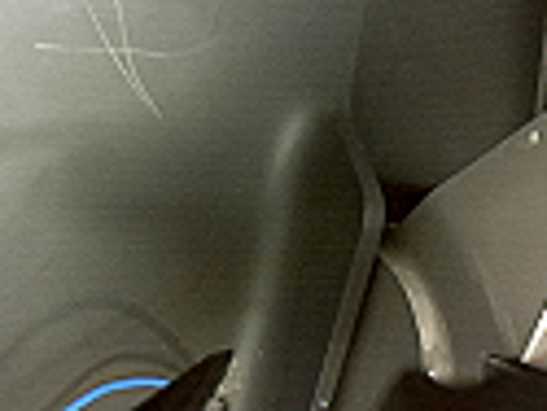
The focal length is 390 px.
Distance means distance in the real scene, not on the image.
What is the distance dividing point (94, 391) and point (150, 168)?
9.7 cm

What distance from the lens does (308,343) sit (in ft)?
0.62

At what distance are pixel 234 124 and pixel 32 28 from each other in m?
0.09

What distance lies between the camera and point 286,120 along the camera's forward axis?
7.80 inches

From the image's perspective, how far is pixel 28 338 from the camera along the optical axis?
0.17 meters

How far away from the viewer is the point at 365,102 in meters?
0.25

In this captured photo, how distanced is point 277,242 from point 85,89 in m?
0.11

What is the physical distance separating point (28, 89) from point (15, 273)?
0.250ft

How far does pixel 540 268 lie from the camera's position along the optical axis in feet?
0.42

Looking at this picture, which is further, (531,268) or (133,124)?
(133,124)

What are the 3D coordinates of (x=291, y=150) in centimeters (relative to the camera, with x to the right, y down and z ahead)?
(0.9, -2.7, 19.8)

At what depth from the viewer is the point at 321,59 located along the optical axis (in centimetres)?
20.1

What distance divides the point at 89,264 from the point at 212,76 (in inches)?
4.03

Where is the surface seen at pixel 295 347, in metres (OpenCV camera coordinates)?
(0.011, 0.071, 0.193)

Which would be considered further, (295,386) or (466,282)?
(295,386)

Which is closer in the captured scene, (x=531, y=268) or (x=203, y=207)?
(x=531, y=268)

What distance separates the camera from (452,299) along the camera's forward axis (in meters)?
0.15

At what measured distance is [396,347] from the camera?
164mm

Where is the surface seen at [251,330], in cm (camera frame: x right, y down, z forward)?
(-1.1, 6.5, 20.3)

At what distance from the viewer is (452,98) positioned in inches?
10.81

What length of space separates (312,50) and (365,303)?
128 millimetres
